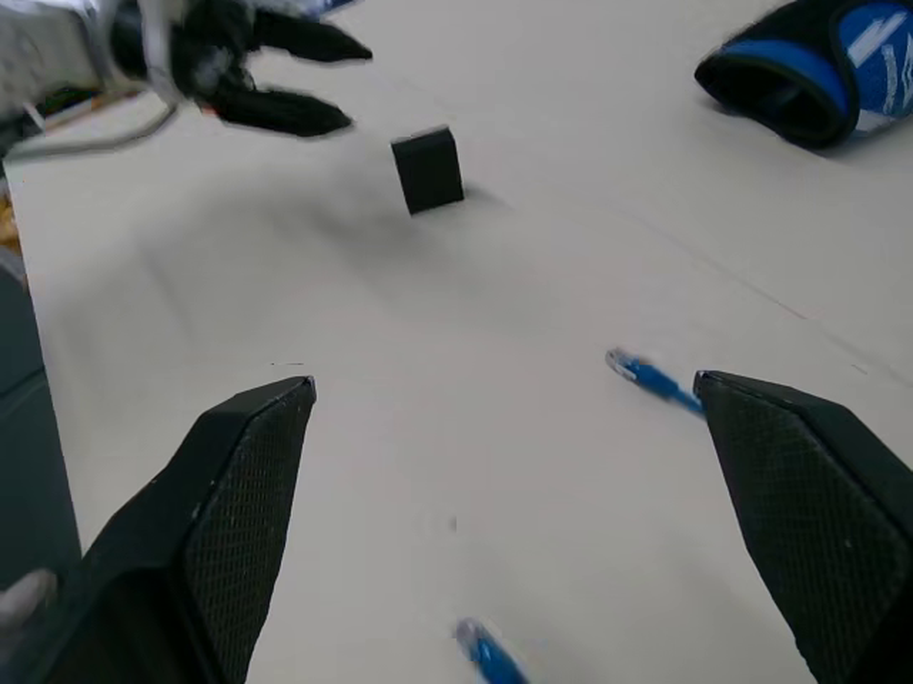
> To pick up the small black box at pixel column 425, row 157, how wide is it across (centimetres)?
~4.4 cm
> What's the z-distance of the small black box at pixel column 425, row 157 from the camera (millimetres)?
~393 mm
